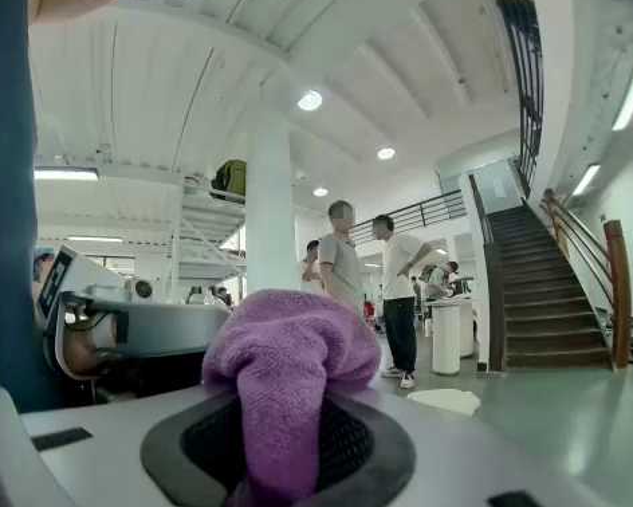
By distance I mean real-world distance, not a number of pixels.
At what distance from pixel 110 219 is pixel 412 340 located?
17.518ft

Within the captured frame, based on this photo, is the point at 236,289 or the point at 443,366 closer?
the point at 443,366

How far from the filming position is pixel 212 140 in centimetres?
190.1

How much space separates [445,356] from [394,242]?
127.4cm

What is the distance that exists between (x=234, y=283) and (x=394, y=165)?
7013 millimetres

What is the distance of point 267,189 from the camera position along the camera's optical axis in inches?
49.30

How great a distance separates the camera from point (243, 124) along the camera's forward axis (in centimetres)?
177.5

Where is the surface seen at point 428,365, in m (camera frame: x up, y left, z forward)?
(-1.279, -1.371, 2.075)

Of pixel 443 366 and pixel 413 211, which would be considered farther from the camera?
pixel 413 211

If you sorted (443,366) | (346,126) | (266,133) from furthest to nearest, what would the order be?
(346,126) → (443,366) → (266,133)

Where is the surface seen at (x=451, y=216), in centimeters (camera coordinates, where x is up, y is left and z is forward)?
(120.5, -418.3, 586.1)

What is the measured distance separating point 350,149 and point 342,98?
192.3 centimetres

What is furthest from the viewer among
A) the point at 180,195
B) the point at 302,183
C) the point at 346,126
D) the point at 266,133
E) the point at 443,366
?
the point at 302,183

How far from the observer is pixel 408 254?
1.81 metres

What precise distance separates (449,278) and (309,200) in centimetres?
615.1

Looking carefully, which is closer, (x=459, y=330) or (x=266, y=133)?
(x=266, y=133)

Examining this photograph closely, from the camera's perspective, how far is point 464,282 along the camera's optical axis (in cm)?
362.3

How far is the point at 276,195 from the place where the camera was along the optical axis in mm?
1281

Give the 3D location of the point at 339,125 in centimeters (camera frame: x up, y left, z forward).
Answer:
(367.1, -74.1, 545.4)

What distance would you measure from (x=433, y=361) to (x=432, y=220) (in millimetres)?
5320

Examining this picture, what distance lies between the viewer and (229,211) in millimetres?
1448

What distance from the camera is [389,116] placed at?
5.29 meters

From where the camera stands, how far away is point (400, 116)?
5.32 m
